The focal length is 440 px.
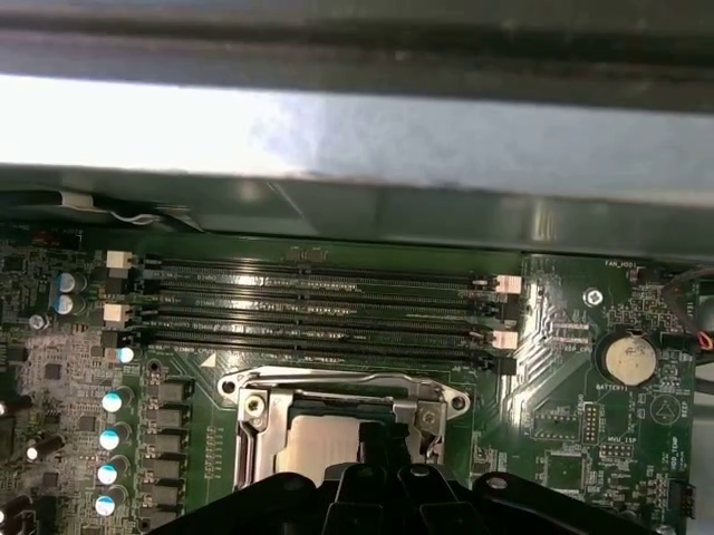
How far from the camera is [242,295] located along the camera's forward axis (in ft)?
0.593

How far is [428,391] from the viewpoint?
6.97 inches

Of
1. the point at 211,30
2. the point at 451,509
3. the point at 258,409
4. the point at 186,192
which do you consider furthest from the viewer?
the point at 258,409

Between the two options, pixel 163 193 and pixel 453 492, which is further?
pixel 163 193

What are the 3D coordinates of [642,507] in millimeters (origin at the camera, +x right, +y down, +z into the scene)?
(117, 96, 178)

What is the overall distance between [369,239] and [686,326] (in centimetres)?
12.4

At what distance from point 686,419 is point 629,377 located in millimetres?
33

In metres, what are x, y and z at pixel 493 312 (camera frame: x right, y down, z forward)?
(0.053, 0.015, 0.168)

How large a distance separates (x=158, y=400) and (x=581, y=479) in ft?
0.578

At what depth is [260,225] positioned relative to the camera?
17.7 centimetres

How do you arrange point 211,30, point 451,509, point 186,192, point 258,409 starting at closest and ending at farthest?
point 211,30, point 451,509, point 186,192, point 258,409

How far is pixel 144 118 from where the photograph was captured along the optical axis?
33mm

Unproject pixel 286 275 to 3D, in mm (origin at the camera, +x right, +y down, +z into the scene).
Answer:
(-28, 1, 181)

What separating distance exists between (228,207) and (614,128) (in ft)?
0.454

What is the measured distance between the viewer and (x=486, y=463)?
7.07 inches

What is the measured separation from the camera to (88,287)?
0.603ft

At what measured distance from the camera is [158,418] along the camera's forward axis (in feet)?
0.577

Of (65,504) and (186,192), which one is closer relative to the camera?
(186,192)

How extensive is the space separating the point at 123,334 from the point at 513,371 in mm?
148

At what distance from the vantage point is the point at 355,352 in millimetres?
180

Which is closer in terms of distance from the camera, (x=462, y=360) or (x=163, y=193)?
(x=163, y=193)

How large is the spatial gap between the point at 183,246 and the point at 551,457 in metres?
0.174

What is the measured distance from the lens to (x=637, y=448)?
179mm
